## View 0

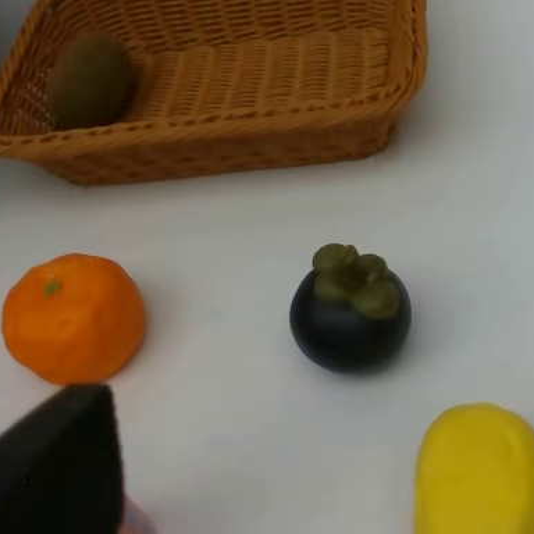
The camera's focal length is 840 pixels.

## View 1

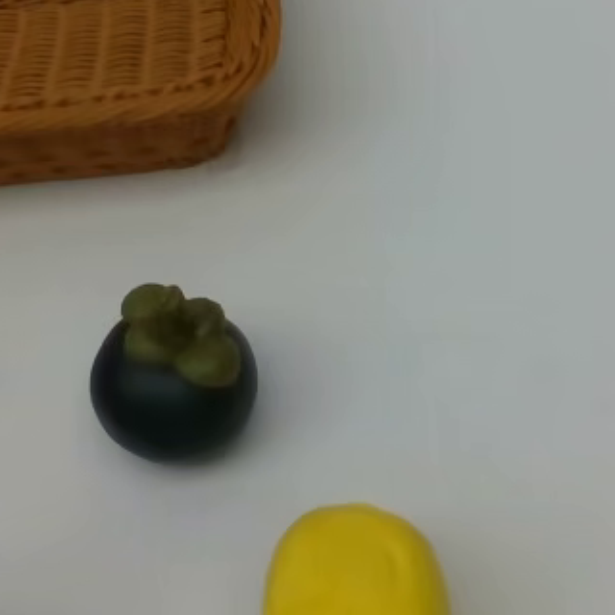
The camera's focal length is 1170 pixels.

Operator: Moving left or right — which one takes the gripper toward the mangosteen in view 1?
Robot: left
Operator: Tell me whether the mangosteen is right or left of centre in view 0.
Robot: right
